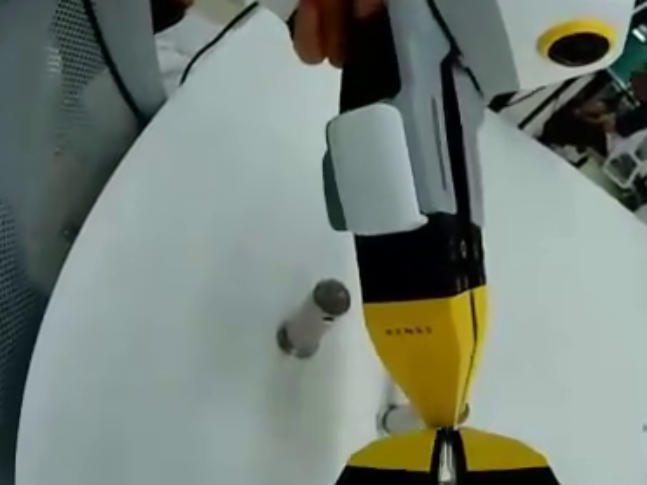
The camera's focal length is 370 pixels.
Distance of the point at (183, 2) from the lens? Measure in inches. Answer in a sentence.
The depth of the point at (183, 2) is 26.8 inches.

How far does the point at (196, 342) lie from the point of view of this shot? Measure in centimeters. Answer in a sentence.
Measured from the camera, the point at (196, 342) is 20.1 centimeters away.

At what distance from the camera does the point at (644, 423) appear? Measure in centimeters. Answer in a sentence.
The point at (644, 423) appears at a camera distance of 28.0 centimeters.

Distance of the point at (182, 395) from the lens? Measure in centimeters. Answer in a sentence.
The point at (182, 395) appears at a camera distance of 18.2 centimeters.

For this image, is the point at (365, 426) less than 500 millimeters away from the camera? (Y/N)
Y.

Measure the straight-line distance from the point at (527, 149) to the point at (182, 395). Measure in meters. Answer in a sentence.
From the point at (527, 149) to the point at (182, 395) it is 0.558 meters.

